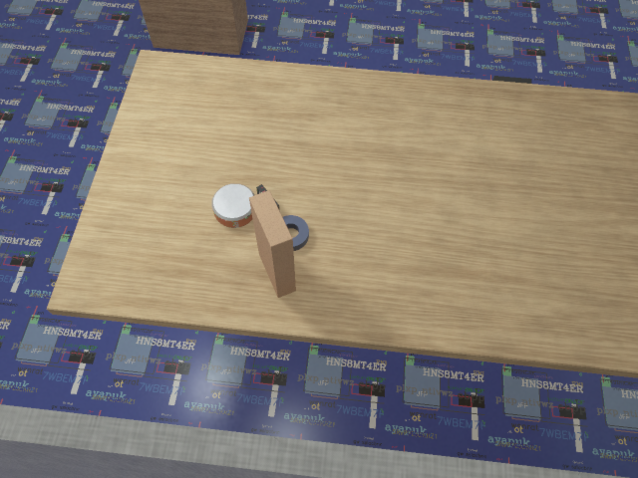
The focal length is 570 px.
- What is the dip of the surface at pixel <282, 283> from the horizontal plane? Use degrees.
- about 90 degrees
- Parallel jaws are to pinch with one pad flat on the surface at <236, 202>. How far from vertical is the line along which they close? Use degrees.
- about 0 degrees
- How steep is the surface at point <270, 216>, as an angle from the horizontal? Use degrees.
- about 0 degrees
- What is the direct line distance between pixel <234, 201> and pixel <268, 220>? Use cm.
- about 23 centimeters
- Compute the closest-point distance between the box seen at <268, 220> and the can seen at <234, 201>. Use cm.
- about 7 centimeters
